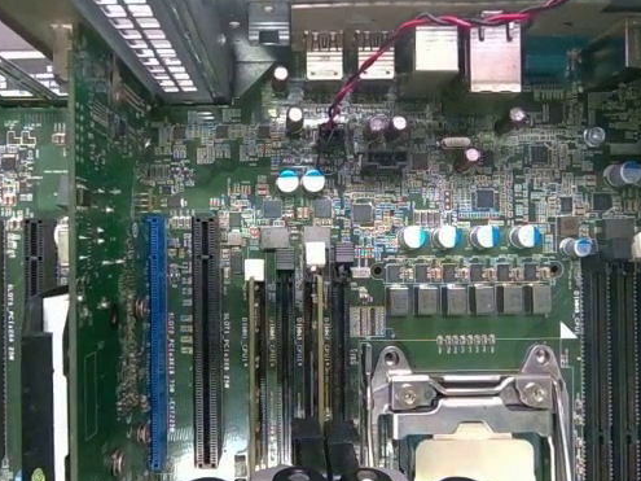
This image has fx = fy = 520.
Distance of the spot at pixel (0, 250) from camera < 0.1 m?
No

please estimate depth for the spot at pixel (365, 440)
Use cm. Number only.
18.8

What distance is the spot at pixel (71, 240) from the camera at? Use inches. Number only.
4.6

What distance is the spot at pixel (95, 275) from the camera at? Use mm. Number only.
128

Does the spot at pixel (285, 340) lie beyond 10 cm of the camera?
Yes

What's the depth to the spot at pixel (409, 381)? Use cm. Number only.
18.8

